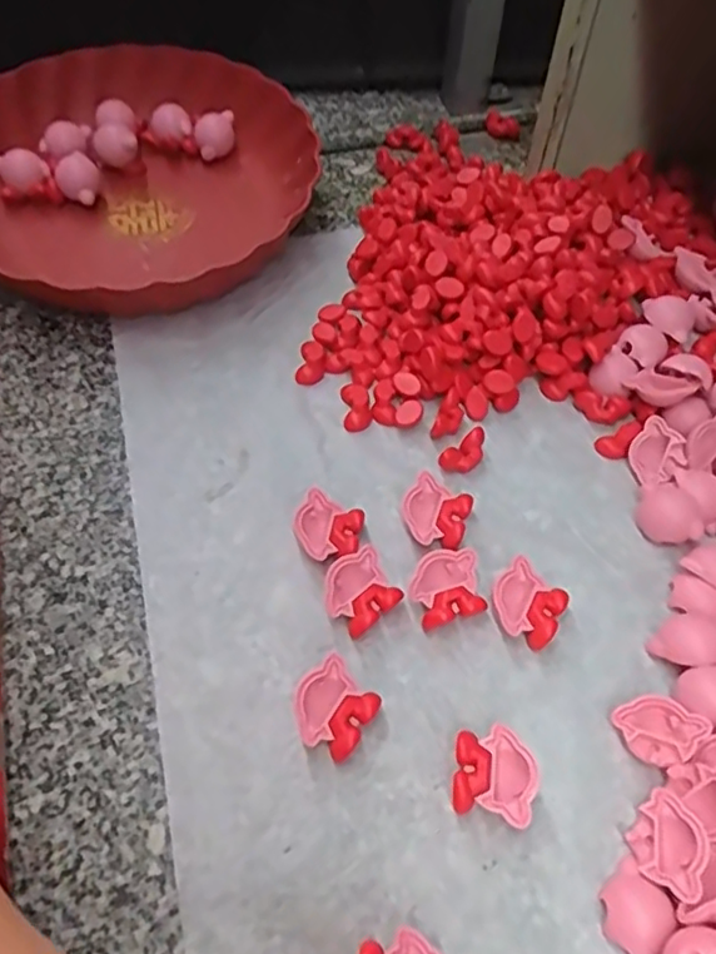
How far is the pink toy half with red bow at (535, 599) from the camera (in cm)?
33.6
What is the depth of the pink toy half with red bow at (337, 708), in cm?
30.6
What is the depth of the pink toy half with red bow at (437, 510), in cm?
36.1
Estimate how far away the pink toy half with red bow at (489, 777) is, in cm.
29.3
